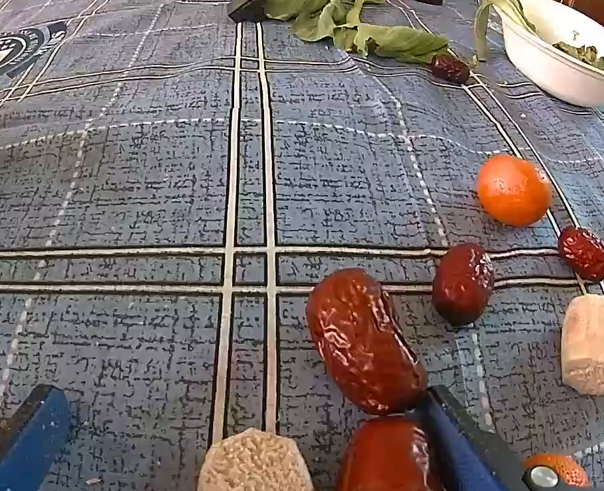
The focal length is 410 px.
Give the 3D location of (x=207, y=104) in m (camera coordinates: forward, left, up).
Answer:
(0.198, 0.046, 0.073)

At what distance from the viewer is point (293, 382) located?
115 millimetres

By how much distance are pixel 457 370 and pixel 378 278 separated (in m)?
0.042

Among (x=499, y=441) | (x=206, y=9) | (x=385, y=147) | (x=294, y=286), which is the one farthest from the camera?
(x=206, y=9)

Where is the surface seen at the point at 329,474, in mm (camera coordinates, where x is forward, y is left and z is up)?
(98, -9, -61)

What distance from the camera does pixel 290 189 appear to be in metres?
0.164

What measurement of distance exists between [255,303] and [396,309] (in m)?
0.047

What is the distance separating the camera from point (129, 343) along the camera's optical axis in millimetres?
115

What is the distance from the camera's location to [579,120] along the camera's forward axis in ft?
0.830

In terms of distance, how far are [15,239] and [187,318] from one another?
3.23 inches

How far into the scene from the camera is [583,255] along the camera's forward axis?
0.150 m

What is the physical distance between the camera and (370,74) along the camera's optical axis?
0.234 metres

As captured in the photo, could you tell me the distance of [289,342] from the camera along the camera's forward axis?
12.3 cm

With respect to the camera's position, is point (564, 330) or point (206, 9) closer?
point (564, 330)

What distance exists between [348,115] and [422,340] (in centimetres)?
12.1

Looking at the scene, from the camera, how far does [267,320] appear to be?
4.98 inches

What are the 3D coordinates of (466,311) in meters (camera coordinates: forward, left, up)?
(0.126, -0.055, -0.021)

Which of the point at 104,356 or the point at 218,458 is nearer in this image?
the point at 218,458

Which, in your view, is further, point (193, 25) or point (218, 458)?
point (193, 25)

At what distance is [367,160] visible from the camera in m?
0.180

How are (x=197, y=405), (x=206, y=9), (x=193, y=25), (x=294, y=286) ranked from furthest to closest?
1. (x=206, y=9)
2. (x=193, y=25)
3. (x=294, y=286)
4. (x=197, y=405)

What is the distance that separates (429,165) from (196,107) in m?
0.118

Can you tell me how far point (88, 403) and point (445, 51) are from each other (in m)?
0.309
